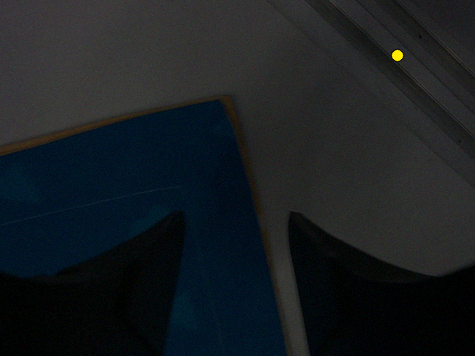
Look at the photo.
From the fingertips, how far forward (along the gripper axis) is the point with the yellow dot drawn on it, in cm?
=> About 9.0 centimeters
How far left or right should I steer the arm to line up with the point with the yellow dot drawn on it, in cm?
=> Right 9.9 centimeters
